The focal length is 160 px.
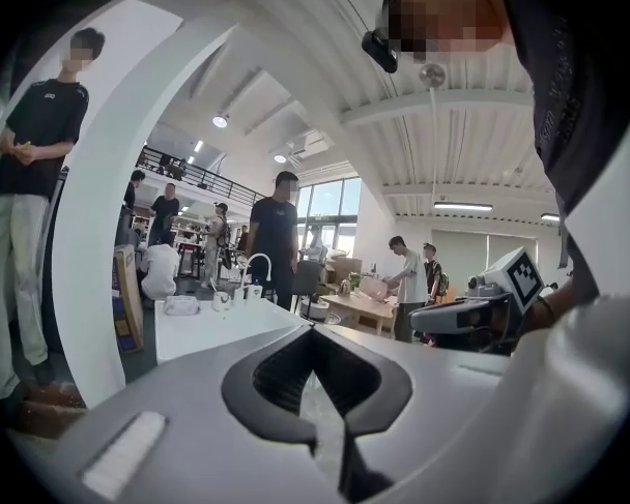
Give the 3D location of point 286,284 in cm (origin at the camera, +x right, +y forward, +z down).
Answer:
(-27.5, 147.9, 31.1)

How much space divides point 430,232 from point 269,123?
22.273 feet

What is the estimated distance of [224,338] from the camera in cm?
53.4

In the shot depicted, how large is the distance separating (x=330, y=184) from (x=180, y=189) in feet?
19.596

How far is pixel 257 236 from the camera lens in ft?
4.686

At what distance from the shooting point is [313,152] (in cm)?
579.0

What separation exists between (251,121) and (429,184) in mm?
6422

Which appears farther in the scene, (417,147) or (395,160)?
(395,160)

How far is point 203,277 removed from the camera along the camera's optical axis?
10.399 feet

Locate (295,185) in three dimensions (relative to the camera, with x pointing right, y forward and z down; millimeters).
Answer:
(-187, 1459, -652)

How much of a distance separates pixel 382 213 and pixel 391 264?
1.702 meters

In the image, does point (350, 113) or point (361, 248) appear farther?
point (361, 248)

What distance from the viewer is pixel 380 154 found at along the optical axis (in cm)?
218.4

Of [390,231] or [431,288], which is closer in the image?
[431,288]

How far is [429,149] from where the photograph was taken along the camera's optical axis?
1.750 m

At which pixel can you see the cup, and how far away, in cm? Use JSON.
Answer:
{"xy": [222, 298], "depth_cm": 76.5}

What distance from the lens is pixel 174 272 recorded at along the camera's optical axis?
1.420 metres

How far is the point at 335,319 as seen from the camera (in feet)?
7.354
